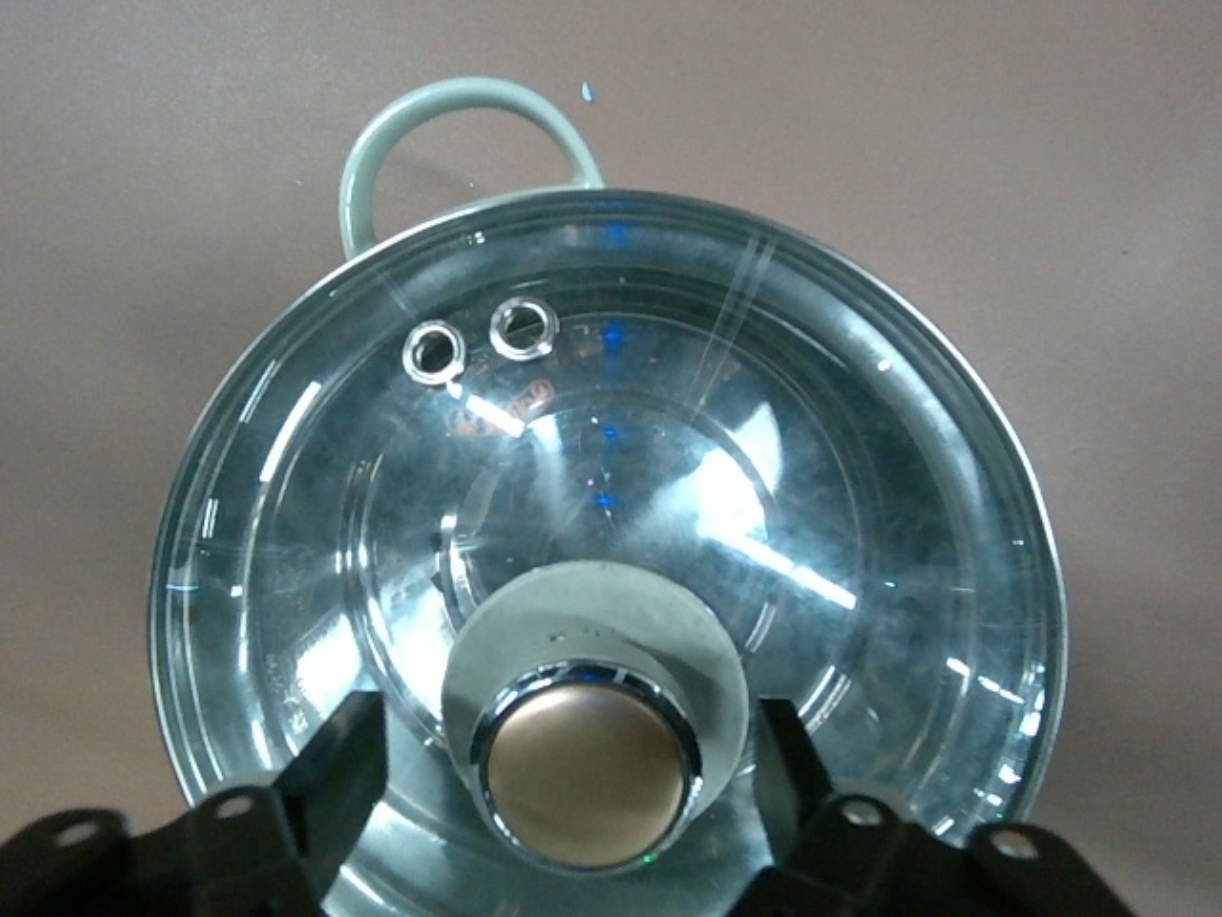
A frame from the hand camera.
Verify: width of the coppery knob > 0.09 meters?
No.

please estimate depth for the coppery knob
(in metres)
0.132 meters.

